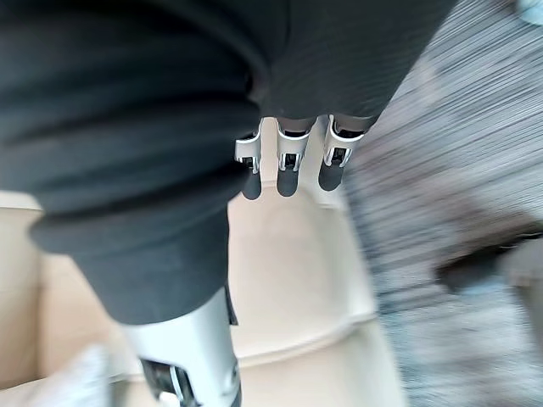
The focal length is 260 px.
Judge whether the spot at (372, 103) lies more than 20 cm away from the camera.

no

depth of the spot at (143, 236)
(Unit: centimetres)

Approximately 5 cm.

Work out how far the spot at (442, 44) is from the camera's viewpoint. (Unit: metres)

Depth: 0.52 m.

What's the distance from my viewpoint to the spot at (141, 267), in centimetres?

Roughly 6 cm from the viewpoint.

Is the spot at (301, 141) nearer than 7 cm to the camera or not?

no

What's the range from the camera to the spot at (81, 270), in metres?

Depth: 0.06 m.

